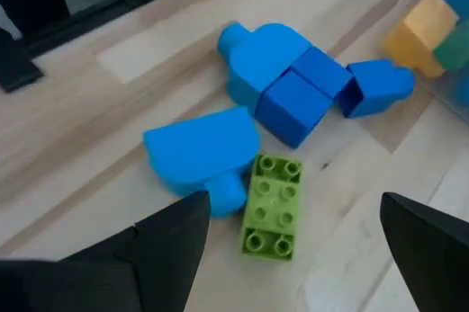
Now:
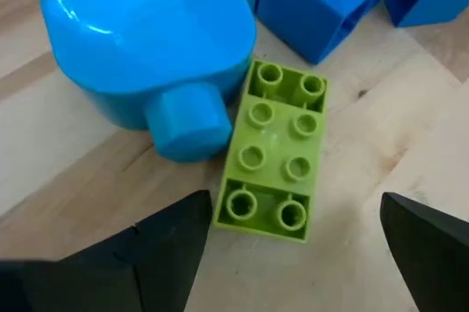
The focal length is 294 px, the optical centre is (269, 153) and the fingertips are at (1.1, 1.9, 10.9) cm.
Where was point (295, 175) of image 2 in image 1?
[285, 223]
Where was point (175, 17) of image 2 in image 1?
[214, 136]
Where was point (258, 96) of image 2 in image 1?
[261, 176]
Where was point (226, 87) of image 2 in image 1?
[242, 172]
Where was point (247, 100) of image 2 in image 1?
[254, 180]
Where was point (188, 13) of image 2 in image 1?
[221, 133]
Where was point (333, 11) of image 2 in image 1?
[302, 124]
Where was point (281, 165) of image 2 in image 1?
[276, 217]
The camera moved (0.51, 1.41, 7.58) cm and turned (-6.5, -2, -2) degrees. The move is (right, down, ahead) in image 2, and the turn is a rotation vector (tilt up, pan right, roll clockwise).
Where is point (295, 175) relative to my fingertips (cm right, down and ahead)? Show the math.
In image 1: (285, 223)
Lens distortion: small
Corrected for the turn = (285, 223) rotated by (6.5, 2, 2) degrees = (293, 189)
Parallax in y = 189 − 175 = 14 px
Pixels from centre = 189 − 153 = 36 px
Depth = (focal length × move down − pixels from centre × move ahead) / parallax = (294 × 1.41 − 36 × 7.58) / 14 = (414.54 − 272.88) / 14 = 141.66 / 14 = 10.1 cm
Right of the camera = (x − centre x) × depth / focal length = (295 − 269) × 10.1 / 294 = 0.9 cm
Down from the camera = (y − centre y) × depth / focal length = (175 − 153) × 10.1 / 294 = 0.8 cm
From the fingertips = (right, down, depth) − fingertips = (0.9, 0.8, 10.1) − (1.1, 1.9, 10.9) = (-0.2, -1.1, -0.8) cm
Between the fingers? maybe
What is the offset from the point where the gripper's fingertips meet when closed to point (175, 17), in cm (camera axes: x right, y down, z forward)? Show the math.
In image 1: (214, 136)
Lens distortion: small
Corrected for the turn = (214, 136) rotated by (6.5, 2, 2) degrees = (225, 101)
Parallax in y = 101 − 17 = 84 px
Pixels from centre = 101 − 153 = -52 px
Depth = (focal length × move down − pixels from centre × move ahead) / parallax = (294 × 1.41 − (-52) × 7.58) / 84 = (414.54 − (-394.16)) / 84 = 808.7 / 84 = 9.6 cm
Right of the camera = (x − centre x) × depth / focal length = (175 − 269) × 9.6 / 294 = -3.1 cm
Down from the camera = (y − centre y) × depth / focal length = (17 − 153) × 9.6 / 294 = -4.4 cm
From the fingertips = (right, down, depth) − fingertips = (-3.1, -4.4, 9.6) − (1.1, 1.9, 10.9) = (-4.2, -6.3, -1.3) cm
Between the fingers? no
